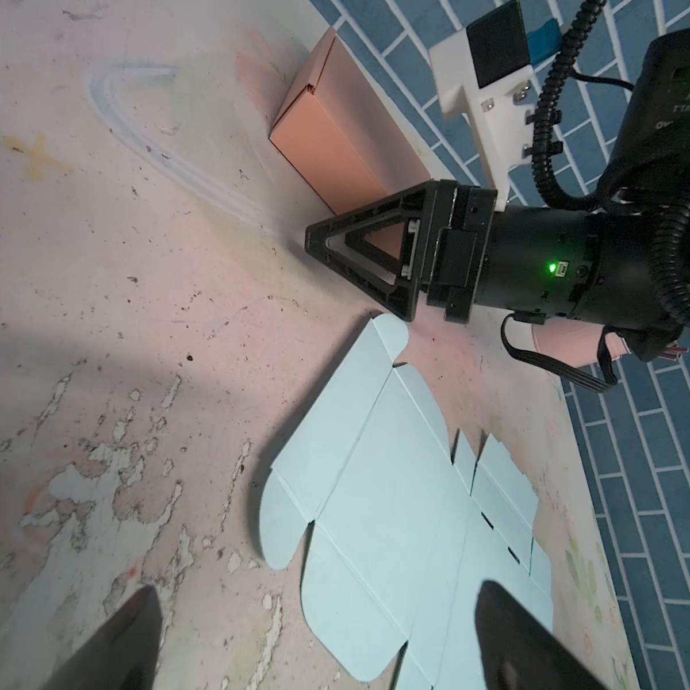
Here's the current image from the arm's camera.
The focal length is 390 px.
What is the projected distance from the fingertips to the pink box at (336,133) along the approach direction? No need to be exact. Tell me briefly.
25 cm along the approach axis.
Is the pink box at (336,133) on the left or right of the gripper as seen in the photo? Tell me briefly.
Should be right.
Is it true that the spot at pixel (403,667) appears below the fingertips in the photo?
Yes.
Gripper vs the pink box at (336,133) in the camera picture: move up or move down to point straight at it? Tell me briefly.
Up, in its own frame.
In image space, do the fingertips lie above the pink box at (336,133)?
No.
